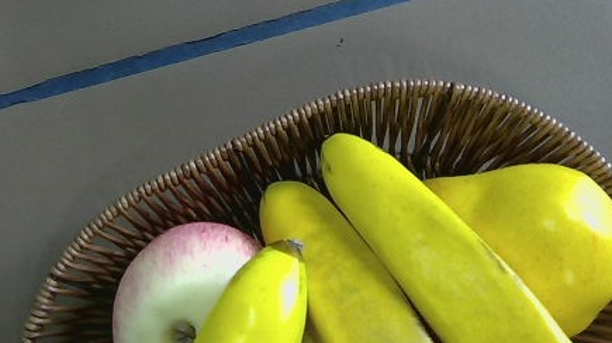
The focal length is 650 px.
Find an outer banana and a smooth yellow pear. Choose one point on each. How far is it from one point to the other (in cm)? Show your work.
Outer banana: at (480, 308), depth ≈ 20.1 cm
Smooth yellow pear: at (545, 217), depth ≈ 22.9 cm
Gap across the image ≈ 4.1 cm
Depth gap = 22.9 - 20.1 = 2.8 cm
Straight-line distance = sqrt(gap across the image^2 + depth gap^2) = sqrt(4.1^2 + 2.8^2) = 5.0 cm
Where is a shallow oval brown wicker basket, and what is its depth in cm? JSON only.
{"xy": [442, 127], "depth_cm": 29.1}
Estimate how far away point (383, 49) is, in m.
0.328
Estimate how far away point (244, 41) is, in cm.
33.4
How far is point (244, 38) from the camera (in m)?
0.334
